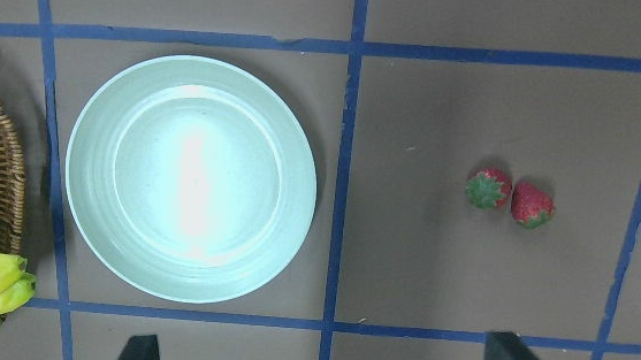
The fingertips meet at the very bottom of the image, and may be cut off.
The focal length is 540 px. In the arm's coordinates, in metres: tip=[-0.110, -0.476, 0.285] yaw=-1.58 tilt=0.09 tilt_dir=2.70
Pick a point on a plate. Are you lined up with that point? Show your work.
Plate: pixel (192, 174)
Where the gripper would land: (317, 160)
Gap right in the image ≈ -0.100 m
Gap up in the image ≈ -0.008 m
Image right, in the arm's axes = (cos(yaw), sin(yaw)) = (cos(-1.58), sin(-1.58)) = (-0.009, -1.000)
Image up, in the arm's axes = (-sin(yaw), cos(yaw)) = (1.000, -0.009)
Move = gap right * image right + gap up * image up = -0.100 * (-0.009, -1.000) + (-0.008) * (1.000, -0.009) = (-0.007, 0.100) m
Target = tip + move = (-0.110, -0.476) + (-0.007, 0.100) = (-0.117, -0.376) m
Length of the move = sqrt((-0.007)^2 + 0.100^2) = 0.100 m
Lined up (within 0.02 m)? 0.100 >= 0.02, so no
